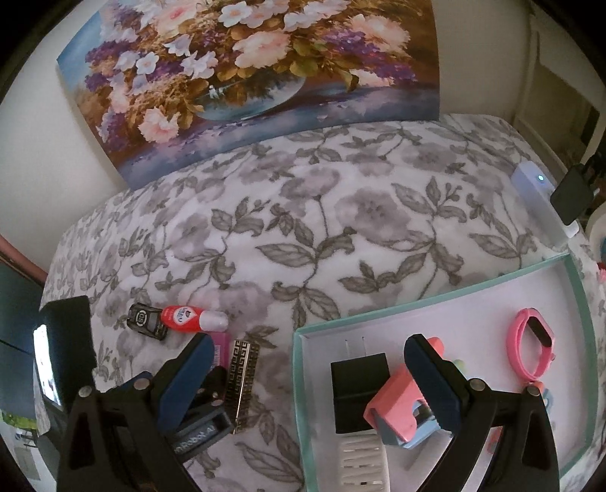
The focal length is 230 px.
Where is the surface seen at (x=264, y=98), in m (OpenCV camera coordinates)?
(-0.060, -0.235, 0.260)

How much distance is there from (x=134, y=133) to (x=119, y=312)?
0.971 feet

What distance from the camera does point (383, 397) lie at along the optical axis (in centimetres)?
10.7

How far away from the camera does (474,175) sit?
0.213m

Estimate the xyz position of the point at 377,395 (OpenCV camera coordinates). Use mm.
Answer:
(40, 73, 113)

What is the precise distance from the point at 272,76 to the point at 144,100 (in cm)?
20.8

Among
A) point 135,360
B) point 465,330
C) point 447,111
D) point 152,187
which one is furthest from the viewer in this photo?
point 152,187

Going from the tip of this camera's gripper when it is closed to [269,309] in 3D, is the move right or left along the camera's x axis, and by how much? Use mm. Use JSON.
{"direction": "left", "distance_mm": 34}

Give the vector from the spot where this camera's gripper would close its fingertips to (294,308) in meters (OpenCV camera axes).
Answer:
(-0.012, -0.001, 0.065)

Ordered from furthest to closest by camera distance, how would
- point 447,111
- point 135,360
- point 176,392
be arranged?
1. point 447,111
2. point 135,360
3. point 176,392

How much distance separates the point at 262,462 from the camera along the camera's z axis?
0.459 feet

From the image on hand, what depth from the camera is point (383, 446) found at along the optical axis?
0.351 feet

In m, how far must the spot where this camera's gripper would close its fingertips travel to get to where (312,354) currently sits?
0.053

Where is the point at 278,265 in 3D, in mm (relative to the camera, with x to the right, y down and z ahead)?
(-27, -1, 215)

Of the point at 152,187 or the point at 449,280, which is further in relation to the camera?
the point at 152,187

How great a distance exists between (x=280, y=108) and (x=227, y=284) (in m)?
0.252

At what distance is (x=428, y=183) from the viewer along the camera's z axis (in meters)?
0.220

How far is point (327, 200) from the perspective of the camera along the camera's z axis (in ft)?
0.775

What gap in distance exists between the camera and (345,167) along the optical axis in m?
0.252

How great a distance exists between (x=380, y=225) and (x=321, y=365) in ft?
0.446

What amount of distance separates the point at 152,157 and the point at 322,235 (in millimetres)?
349

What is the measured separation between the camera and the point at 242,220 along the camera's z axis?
24.9cm

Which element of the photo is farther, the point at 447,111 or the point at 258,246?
the point at 447,111

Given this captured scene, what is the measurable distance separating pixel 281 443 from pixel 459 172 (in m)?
0.334

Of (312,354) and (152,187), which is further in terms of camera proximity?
(152,187)

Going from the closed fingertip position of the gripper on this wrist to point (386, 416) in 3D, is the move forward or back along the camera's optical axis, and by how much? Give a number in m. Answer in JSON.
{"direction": "back", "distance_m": 0.033}

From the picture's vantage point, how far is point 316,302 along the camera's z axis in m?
0.193
